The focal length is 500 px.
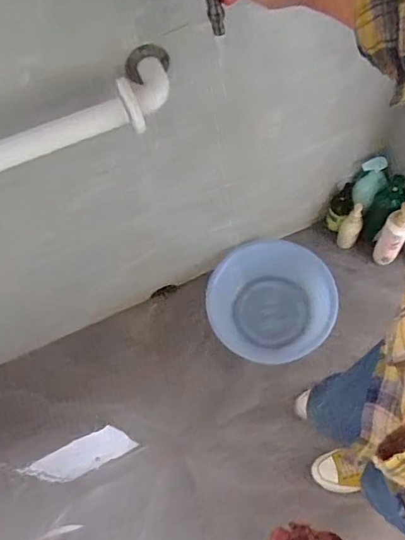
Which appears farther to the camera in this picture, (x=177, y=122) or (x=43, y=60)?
(x=177, y=122)

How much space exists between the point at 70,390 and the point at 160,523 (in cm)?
41.5

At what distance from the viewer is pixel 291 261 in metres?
1.40

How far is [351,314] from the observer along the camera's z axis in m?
1.38

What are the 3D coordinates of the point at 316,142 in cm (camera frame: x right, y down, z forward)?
(26.6, -28.9, 113.8)

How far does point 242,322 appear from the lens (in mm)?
1367

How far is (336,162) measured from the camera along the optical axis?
48.76 inches

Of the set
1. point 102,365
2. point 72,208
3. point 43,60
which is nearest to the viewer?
point 43,60

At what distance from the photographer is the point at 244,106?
3.053 ft

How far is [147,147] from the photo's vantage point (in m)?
0.92

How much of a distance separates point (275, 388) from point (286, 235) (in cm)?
45.7

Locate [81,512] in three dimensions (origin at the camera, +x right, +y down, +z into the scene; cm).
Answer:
(-29.0, 59.5, 124.0)

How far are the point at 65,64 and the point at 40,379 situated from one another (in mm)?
906

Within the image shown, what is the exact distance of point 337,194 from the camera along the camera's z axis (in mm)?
1367

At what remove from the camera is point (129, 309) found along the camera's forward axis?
1443 mm

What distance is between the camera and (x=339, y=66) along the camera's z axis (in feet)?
3.10

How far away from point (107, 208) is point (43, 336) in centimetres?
53.7

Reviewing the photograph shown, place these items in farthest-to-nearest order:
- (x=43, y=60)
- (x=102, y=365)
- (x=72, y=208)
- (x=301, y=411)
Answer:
1. (x=102, y=365)
2. (x=301, y=411)
3. (x=72, y=208)
4. (x=43, y=60)

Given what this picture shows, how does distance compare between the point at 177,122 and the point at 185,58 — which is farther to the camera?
the point at 177,122

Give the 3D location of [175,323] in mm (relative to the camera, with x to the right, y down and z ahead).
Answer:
(-68, 153, 1417)

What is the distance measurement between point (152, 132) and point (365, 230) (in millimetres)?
741

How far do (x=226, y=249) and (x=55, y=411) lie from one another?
0.63 meters

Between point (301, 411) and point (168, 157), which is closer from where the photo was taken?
point (168, 157)
